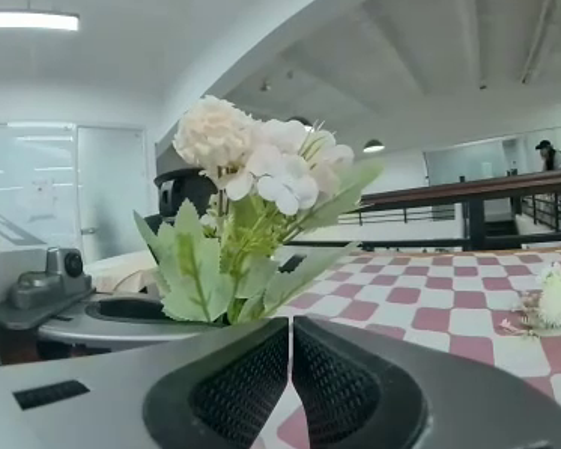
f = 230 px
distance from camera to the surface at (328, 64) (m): 3.19
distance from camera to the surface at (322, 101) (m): 4.23
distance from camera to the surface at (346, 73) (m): 3.46
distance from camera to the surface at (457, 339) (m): 0.27
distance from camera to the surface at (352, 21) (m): 2.33
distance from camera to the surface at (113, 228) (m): 2.79
